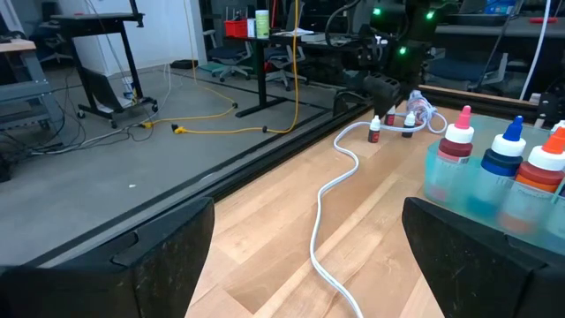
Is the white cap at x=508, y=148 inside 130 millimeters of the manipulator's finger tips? Nope
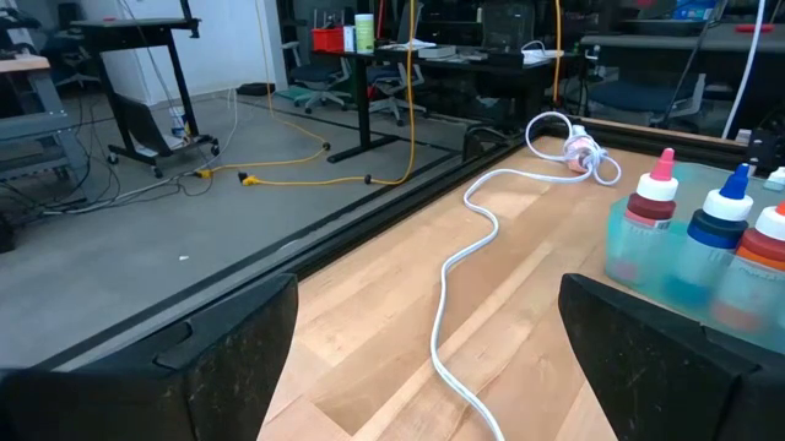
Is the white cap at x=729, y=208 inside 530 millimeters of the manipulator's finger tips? Yep
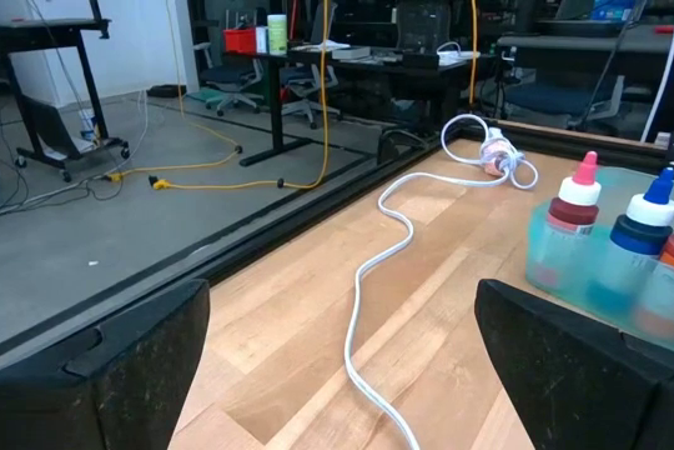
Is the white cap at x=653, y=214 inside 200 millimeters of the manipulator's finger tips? Nope
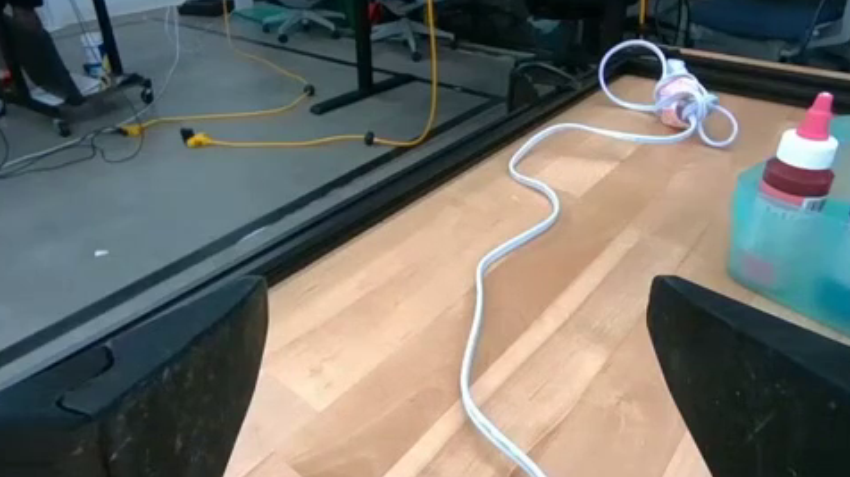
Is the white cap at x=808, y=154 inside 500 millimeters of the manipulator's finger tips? Yep
